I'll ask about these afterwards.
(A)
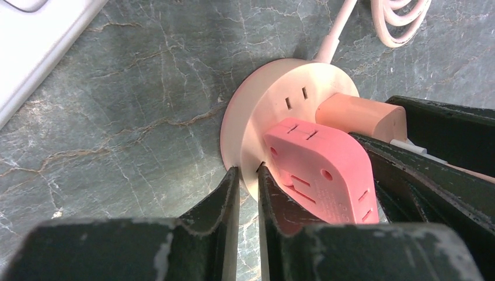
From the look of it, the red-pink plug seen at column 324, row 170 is 110 millimeters from the camera.
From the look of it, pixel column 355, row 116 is 137 millimeters from the camera.
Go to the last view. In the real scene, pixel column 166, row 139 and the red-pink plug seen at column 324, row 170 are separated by 90 millimeters, point to point.
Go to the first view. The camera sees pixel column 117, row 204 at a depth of 144 millimeters.
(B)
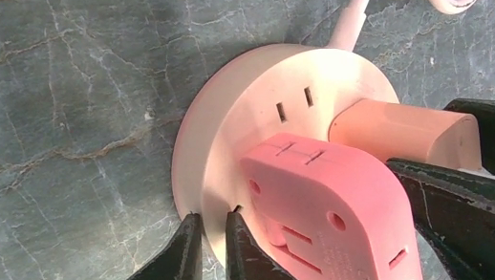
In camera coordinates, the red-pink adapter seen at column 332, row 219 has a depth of 112 millimeters.
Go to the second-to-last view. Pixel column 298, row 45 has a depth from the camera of 170 millimeters.
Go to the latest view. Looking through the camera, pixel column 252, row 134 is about 144 millimeters away.
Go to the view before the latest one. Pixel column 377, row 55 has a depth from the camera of 213 millimeters.
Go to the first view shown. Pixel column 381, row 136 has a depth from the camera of 129 millimeters.
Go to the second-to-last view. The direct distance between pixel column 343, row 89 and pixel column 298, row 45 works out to 42 millimeters.
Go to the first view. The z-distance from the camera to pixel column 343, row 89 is 162 millimeters.
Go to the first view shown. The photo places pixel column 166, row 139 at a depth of 146 millimeters.
